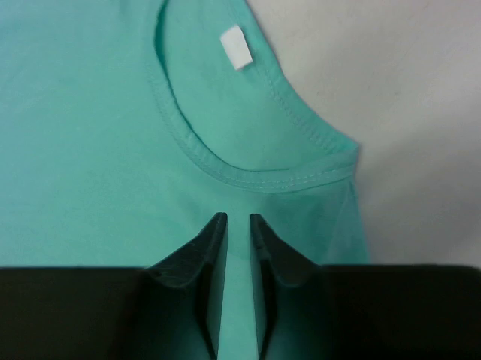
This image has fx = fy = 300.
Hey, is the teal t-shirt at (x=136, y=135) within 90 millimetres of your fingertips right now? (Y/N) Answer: N
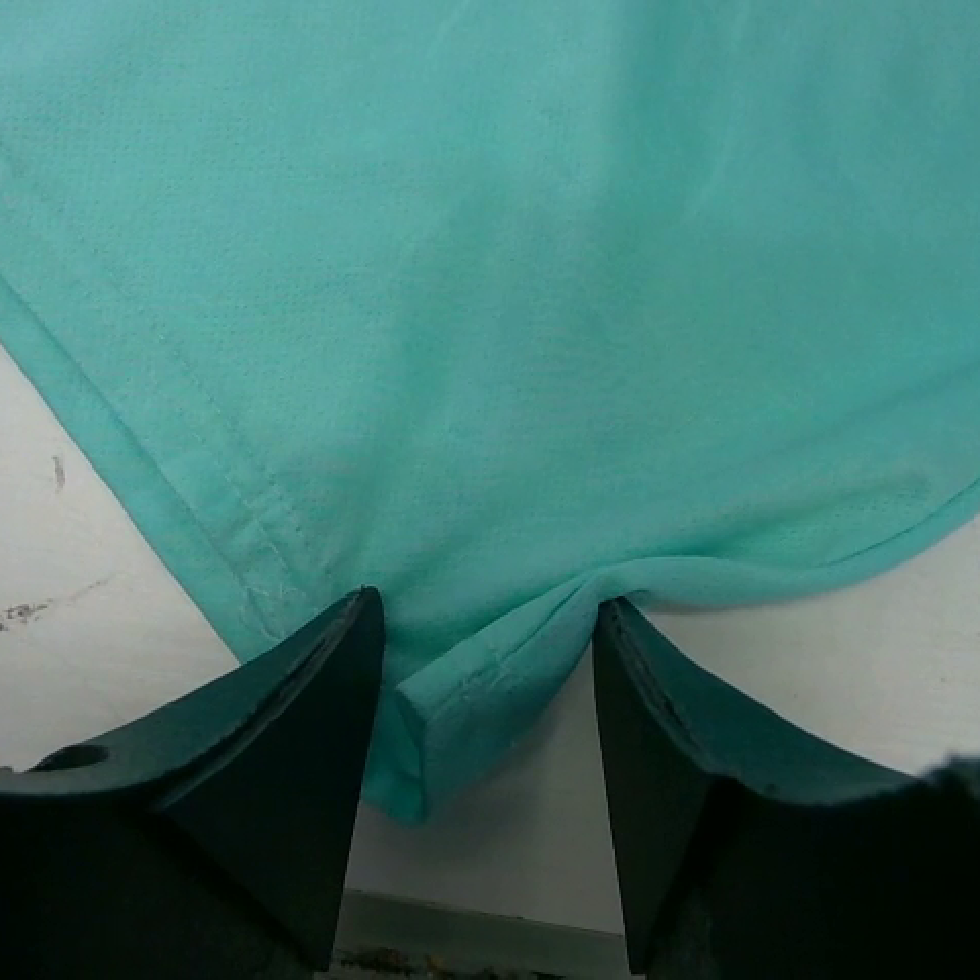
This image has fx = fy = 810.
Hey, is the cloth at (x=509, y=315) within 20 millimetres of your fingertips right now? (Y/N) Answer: N
